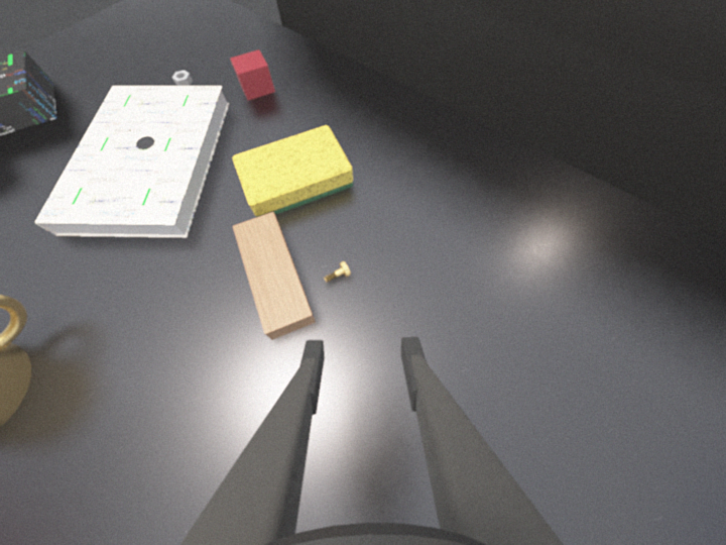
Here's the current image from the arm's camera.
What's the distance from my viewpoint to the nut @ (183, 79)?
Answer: 42.8 centimetres
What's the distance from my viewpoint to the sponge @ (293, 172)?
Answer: 32.8 centimetres
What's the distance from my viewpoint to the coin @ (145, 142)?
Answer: 35.6 centimetres
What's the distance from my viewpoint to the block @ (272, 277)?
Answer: 28.5 centimetres
